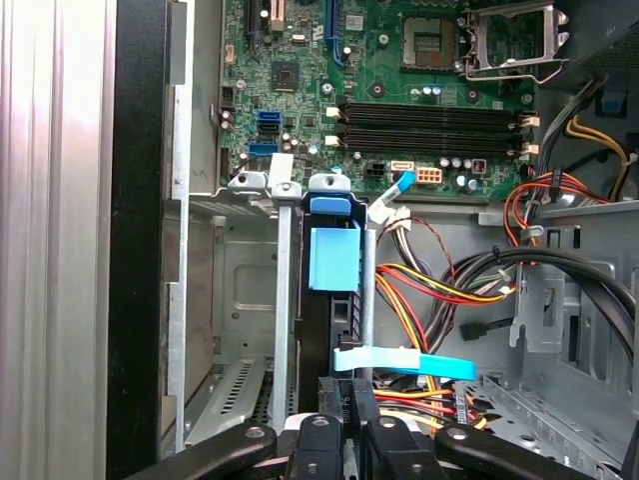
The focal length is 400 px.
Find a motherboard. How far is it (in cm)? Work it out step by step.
Location: (349, 85)
Edges: (220, 100), (533, 100)
Size in pixels = 533 − 220 = 313 px
Actual size ≈ 24.5 cm
Depth = focal length × actual size / size in pixels = 400 × 24.5 / 313 = 31.3 cm
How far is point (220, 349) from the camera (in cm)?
31.7
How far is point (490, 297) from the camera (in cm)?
25.8
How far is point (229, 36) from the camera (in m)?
0.302
